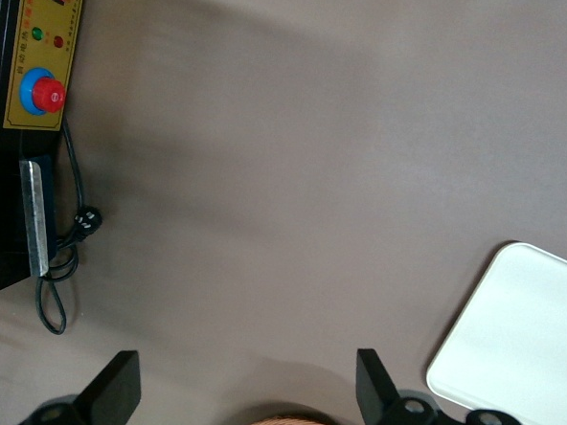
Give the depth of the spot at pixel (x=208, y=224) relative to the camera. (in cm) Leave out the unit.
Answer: 52.4
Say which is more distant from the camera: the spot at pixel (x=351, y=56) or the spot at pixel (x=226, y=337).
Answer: spot at pixel (x=226, y=337)
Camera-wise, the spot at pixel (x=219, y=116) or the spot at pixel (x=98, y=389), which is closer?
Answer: spot at pixel (x=98, y=389)
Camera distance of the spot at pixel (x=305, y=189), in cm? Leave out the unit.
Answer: 50.5
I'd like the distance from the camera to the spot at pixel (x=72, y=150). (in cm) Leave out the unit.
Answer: 51.8
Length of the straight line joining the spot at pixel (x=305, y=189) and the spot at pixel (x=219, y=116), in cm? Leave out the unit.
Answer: 14.9
